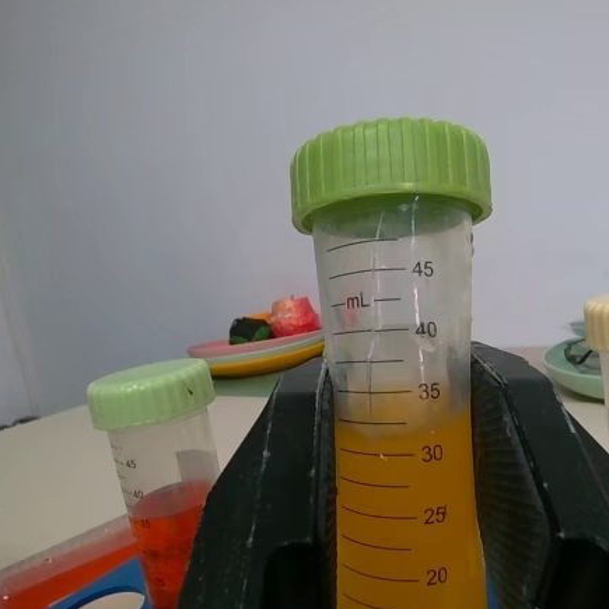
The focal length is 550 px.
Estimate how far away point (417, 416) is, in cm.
8.4
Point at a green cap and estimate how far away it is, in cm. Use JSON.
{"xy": [381, 157], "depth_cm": 7.6}
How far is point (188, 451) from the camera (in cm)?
15.4
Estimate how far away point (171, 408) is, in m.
0.150
